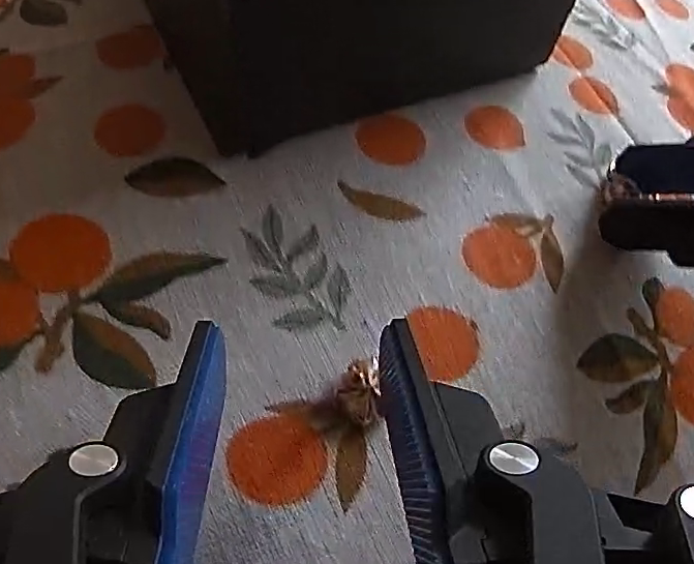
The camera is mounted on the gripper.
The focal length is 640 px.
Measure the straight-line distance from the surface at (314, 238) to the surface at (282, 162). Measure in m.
0.027m.
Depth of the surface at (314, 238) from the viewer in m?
0.166m.
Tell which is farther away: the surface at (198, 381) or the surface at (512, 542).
The surface at (198, 381).
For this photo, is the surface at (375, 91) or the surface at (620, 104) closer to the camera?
The surface at (375, 91).
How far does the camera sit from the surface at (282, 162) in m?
0.177m.
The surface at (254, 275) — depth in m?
0.158m.
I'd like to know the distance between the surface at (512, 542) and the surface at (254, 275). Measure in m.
0.101m.
